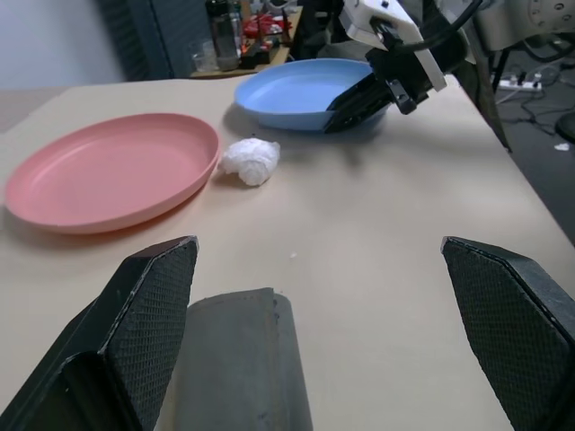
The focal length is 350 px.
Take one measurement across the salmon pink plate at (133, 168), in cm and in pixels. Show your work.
Actual size ≈ 18.3 cm
Opposite edges: (6, 204), (217, 146)
Size in pixels = √((217 − 6)² + (204 − 146)²) = 219 px
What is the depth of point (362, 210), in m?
0.279
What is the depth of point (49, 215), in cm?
29.2
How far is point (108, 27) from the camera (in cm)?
99.5
